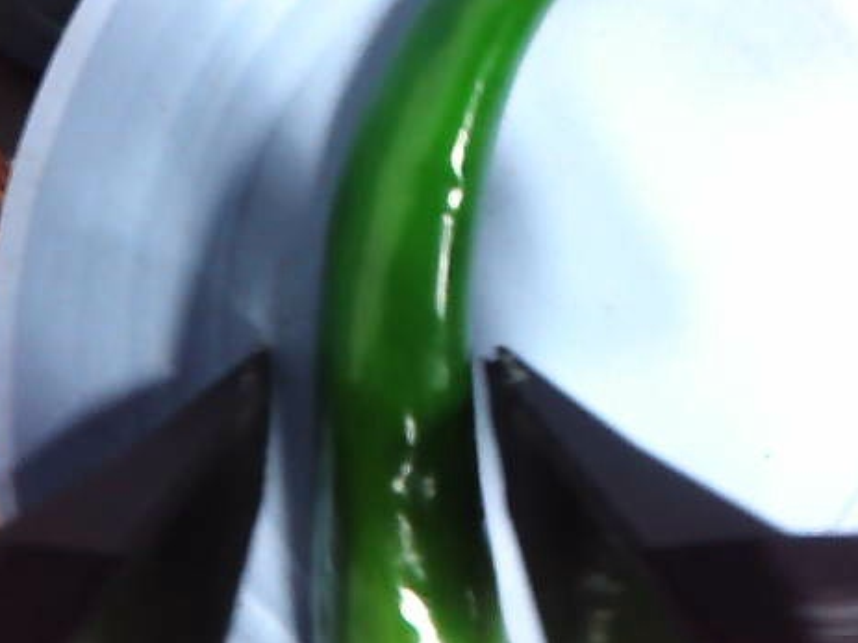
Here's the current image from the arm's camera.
Right now, the single pepper @ (416, 241) is 2.4cm from the gripper tips.
